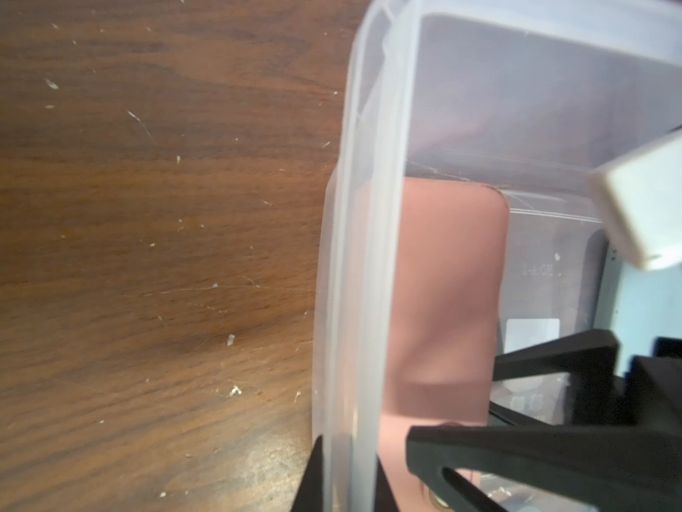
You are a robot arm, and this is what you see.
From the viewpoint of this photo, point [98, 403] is 120 mm away.
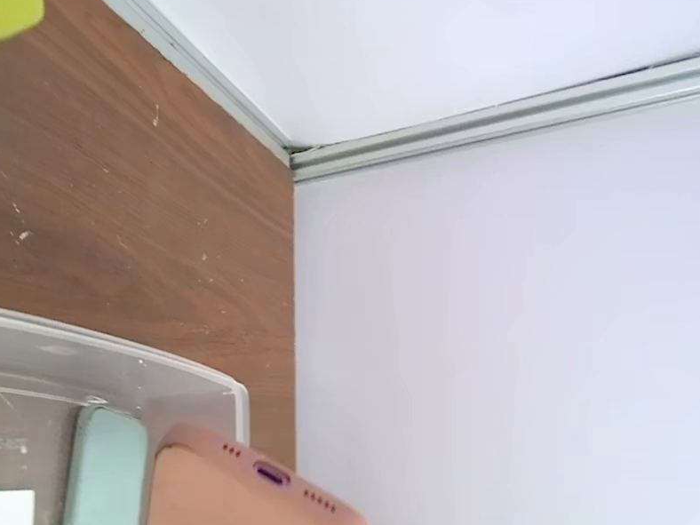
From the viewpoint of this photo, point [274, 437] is 704 mm away.
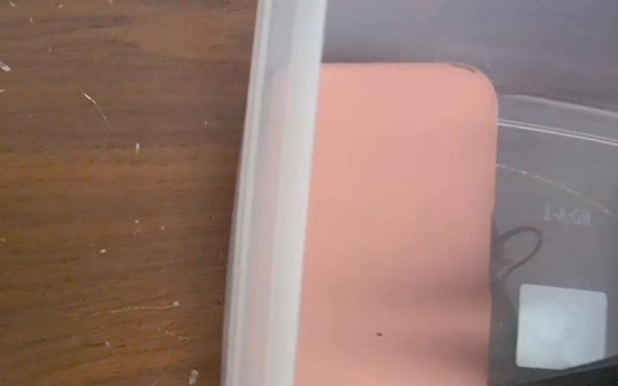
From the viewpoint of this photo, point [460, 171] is 155 mm away.
